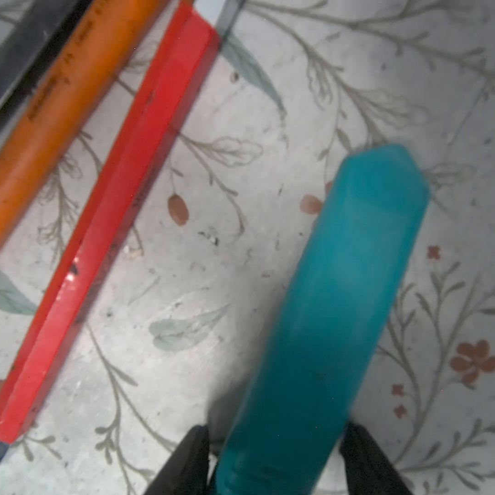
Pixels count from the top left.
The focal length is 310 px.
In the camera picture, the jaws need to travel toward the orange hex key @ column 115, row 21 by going up.
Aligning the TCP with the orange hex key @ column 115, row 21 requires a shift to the left.
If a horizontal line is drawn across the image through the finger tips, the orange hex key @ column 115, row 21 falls above it.
